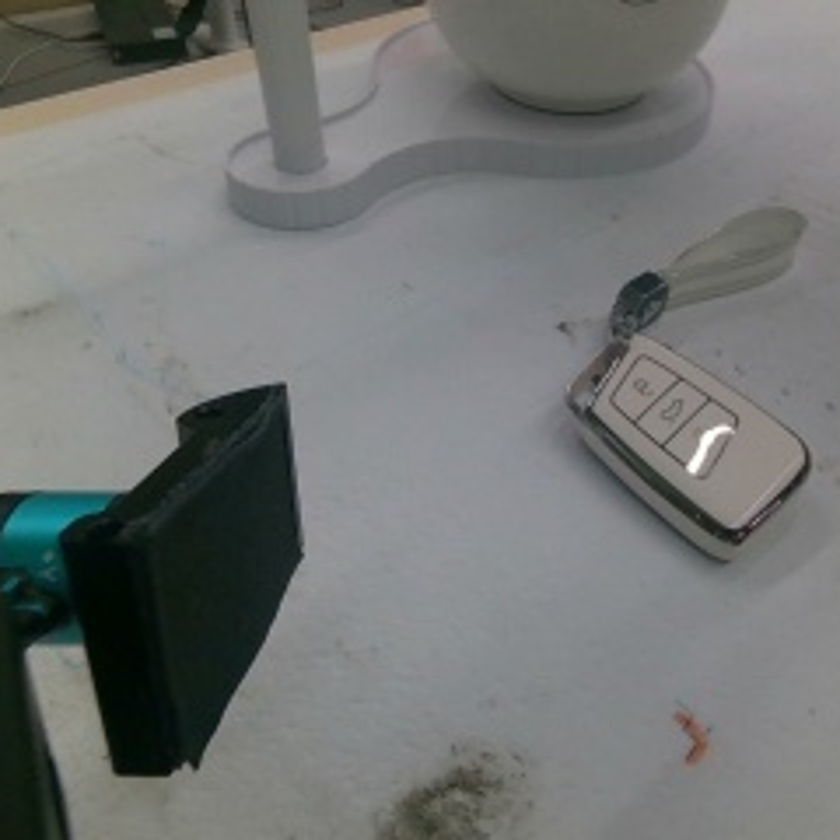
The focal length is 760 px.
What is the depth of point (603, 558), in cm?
19.6
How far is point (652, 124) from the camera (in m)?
0.340
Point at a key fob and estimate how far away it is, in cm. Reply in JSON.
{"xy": [698, 449], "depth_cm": 19.9}
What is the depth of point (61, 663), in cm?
16.9
